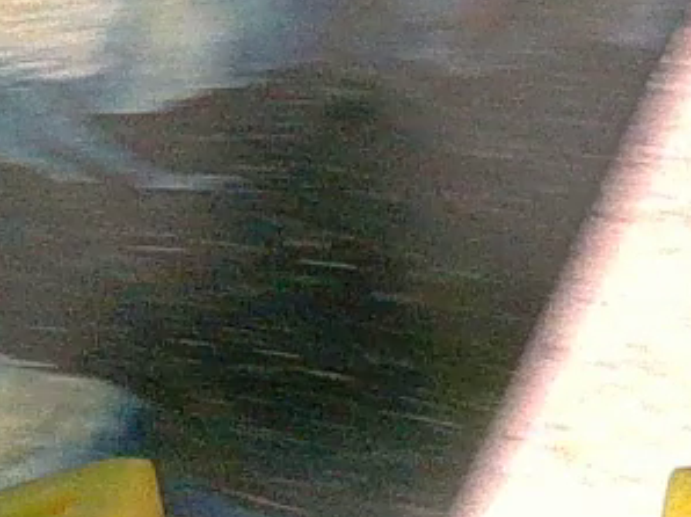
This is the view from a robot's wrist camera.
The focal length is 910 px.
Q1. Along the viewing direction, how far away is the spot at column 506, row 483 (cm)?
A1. approx. 22.3cm

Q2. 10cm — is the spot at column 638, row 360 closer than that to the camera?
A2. no

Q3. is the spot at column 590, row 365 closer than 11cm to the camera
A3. no

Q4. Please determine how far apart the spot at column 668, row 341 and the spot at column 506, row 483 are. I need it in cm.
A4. approx. 5.3cm

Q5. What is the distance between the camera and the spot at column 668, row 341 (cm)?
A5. approx. 22.0cm

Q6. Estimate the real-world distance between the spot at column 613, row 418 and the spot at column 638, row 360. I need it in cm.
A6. approx. 1.6cm

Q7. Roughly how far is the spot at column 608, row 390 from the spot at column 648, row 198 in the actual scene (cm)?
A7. approx. 4.8cm

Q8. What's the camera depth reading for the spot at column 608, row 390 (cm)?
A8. approx. 22.1cm

